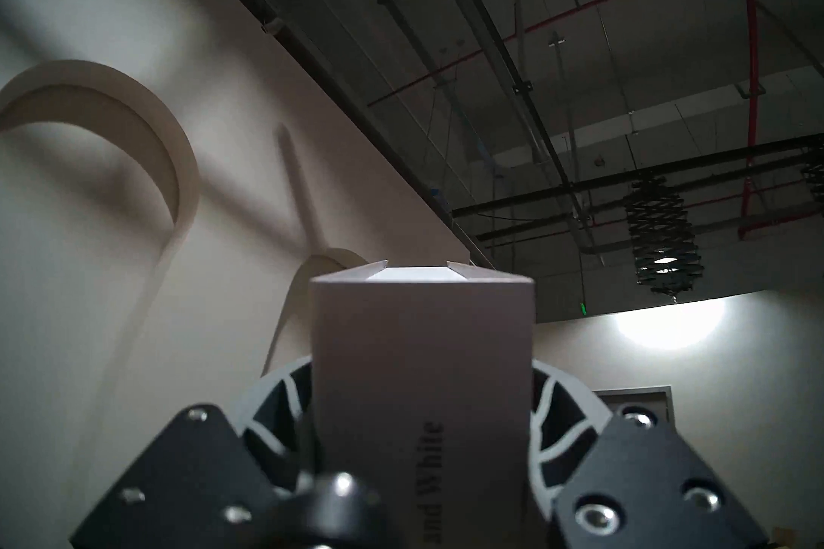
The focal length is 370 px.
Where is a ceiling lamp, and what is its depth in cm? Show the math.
Location: (662, 237)
Edges: (631, 243), (692, 233)
Span in pixels = √((692 − 631)² + (243 − 233)²) = 62 px
True span ≈ 31.1 cm
Distance = focal length × true span ÷ span in pixels = 370 × 31.1 ÷ 62 = 185.6 cm
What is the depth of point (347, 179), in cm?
211.8
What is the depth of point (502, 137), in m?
4.54
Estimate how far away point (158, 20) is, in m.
1.29
